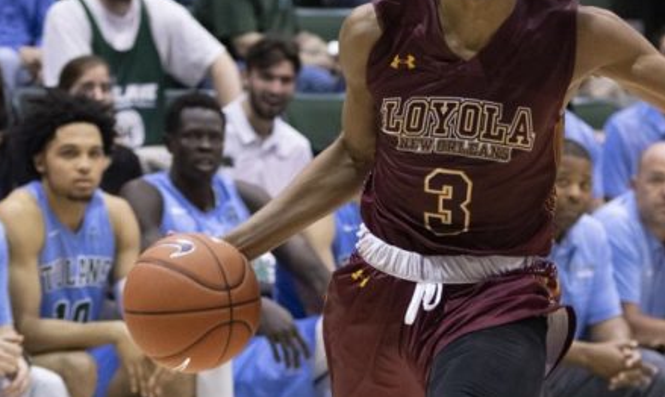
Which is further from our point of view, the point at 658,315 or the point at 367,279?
the point at 658,315

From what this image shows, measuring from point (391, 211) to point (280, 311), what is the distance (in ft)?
13.7

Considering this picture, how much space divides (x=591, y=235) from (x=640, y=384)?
67 cm

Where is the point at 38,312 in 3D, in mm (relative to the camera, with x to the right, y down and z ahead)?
(-1048, 408, 12311)

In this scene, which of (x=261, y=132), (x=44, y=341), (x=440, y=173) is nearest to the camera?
(x=440, y=173)

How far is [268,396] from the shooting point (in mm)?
12471

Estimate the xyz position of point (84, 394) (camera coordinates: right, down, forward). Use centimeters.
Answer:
(-85, 67, 1178)

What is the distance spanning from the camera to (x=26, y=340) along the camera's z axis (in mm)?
12082

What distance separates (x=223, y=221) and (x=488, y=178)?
499cm

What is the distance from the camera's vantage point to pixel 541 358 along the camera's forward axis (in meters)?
7.95

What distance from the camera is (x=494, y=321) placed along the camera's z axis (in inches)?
310

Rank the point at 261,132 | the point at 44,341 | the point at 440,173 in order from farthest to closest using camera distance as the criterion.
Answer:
the point at 261,132
the point at 44,341
the point at 440,173

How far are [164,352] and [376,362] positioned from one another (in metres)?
0.54

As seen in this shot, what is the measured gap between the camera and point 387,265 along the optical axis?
27.0 feet

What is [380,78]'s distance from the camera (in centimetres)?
819

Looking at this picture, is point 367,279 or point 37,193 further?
point 37,193

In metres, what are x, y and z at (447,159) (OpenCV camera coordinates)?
(0.27, -0.09, 8.03)

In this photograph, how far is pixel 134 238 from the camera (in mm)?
12581

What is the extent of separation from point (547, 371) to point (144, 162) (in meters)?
6.21

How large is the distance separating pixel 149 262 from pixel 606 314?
4924mm

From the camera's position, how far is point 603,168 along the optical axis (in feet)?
51.2

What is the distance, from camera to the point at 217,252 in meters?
8.50

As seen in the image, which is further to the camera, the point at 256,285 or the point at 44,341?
the point at 44,341
